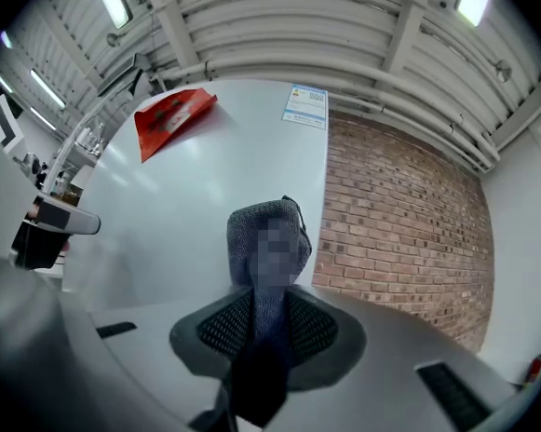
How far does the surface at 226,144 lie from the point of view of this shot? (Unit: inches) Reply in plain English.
Its depth is about 6.6 inches.
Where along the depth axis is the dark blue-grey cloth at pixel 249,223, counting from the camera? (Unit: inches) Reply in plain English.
About 4.4 inches.
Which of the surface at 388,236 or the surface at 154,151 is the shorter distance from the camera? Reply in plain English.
The surface at 154,151 is closer.
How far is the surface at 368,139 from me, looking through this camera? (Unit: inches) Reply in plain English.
Estimated at 35.7 inches.
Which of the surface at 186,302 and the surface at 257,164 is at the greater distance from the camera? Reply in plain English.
Looks like the surface at 257,164.
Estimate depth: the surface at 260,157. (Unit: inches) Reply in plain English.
It's 6.3 inches away.
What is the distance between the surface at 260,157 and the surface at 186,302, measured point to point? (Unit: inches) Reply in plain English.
Close to 6.9 inches.
